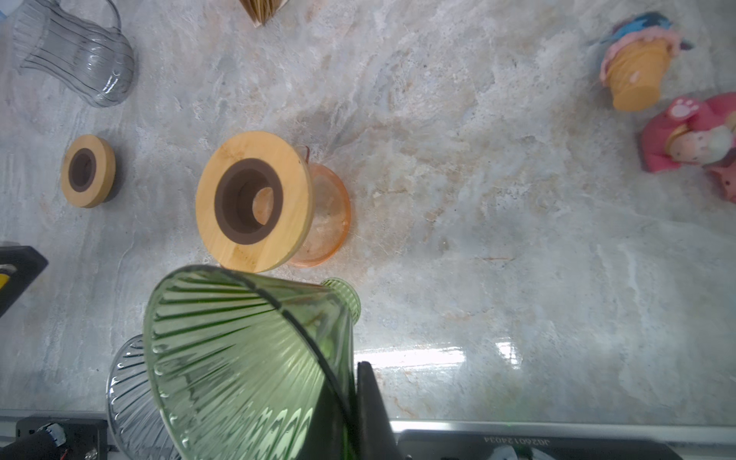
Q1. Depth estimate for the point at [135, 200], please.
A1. around 37.2cm

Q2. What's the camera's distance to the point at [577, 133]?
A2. around 21.5cm

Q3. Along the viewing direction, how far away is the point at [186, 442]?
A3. around 10.3cm

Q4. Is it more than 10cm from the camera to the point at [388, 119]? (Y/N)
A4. Y

